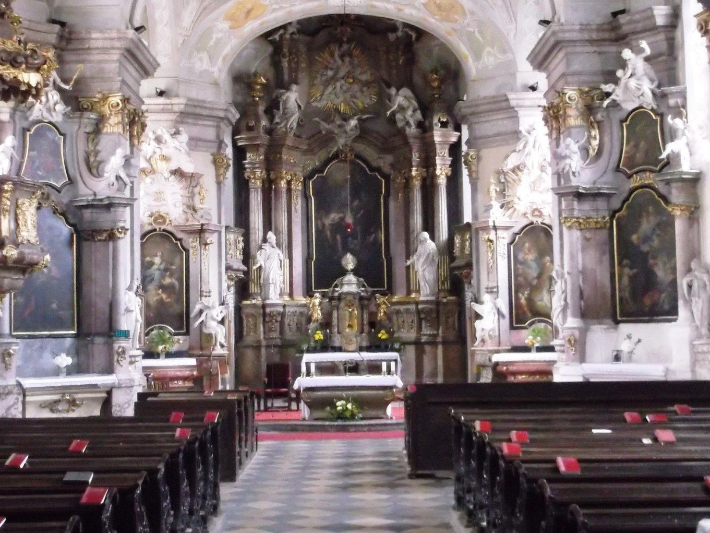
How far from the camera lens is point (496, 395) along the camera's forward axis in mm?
12240

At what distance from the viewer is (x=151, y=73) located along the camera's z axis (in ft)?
60.7

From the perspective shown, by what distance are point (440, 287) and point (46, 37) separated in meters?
11.5

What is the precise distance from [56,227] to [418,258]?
10086 mm

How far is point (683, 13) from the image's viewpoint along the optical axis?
589 inches

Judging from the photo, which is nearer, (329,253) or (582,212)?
(582,212)

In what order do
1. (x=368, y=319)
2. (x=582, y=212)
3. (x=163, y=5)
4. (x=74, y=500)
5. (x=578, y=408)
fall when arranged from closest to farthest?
(x=74, y=500), (x=578, y=408), (x=582, y=212), (x=163, y=5), (x=368, y=319)

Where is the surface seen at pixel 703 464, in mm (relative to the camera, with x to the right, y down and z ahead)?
(2033, 1156, 6205)

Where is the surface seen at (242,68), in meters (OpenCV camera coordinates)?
(-2.69, -4.72, 25.02)

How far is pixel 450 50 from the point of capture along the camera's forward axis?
81.6 ft

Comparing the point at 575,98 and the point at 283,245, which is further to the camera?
the point at 283,245

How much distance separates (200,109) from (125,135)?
237 inches

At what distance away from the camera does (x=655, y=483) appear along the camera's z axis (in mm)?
5602

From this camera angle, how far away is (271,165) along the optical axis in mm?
24837

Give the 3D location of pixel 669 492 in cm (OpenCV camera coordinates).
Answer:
(158, 113, 534)

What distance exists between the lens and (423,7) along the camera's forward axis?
2242cm

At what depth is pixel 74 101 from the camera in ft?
54.2

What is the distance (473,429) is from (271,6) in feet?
51.2

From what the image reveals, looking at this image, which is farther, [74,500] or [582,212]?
[582,212]

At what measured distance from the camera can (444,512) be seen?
9.54m

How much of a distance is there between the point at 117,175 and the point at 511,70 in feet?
31.5

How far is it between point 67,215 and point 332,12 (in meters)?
9.23

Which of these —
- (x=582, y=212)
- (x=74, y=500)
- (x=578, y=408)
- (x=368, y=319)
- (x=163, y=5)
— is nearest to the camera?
(x=74, y=500)
